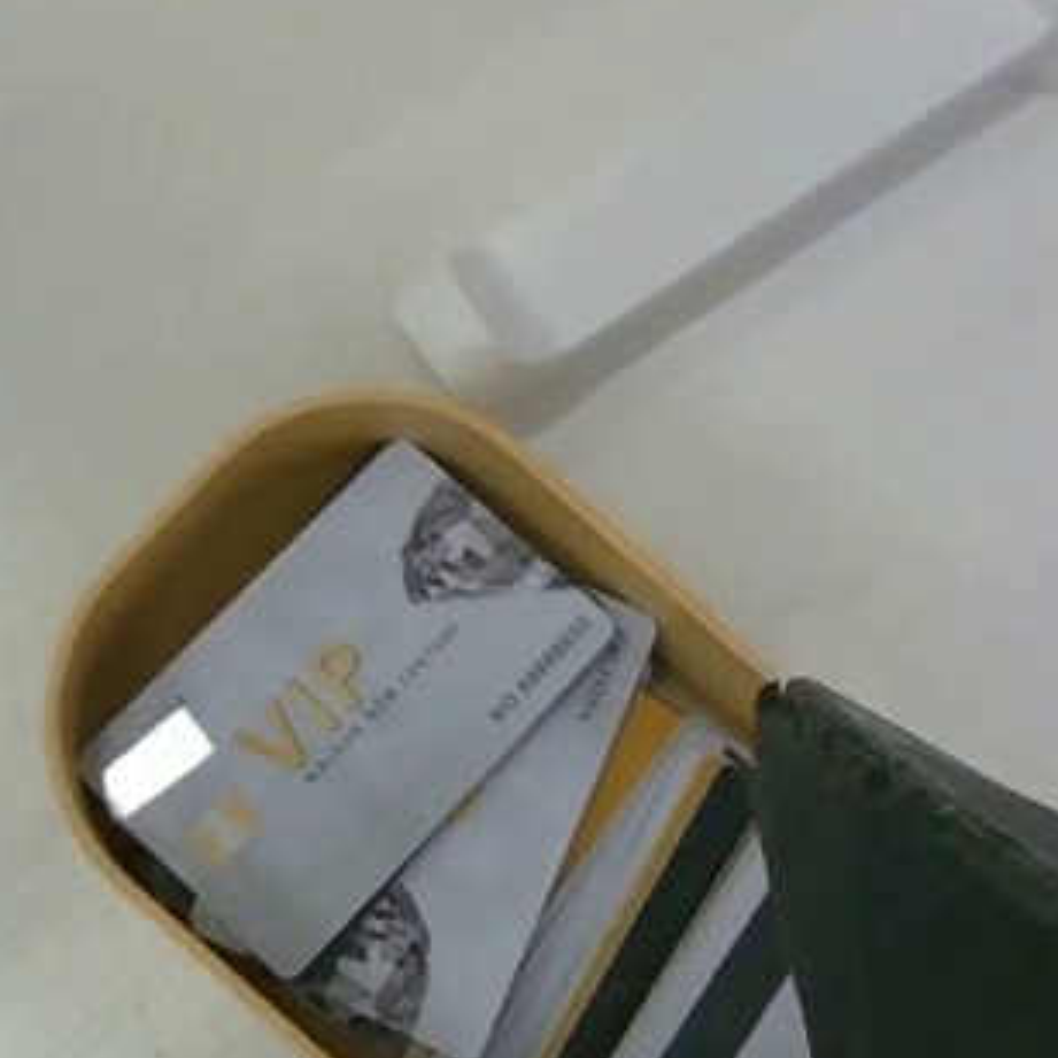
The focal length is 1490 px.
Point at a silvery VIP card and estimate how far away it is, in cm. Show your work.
Location: (394, 653)
Endpoints: (181, 874), (510, 530)
Size in the image = √((510 − 181)² + (874 − 530)²) = 476 px
True size ≈ 8.4 cm
Depth = focal length × true size ÷ size in the image = 1490 × 8.4 ÷ 476 = 26.3 cm
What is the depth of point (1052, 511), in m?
0.312
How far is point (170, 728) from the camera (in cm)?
25.9
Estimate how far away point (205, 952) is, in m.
0.243
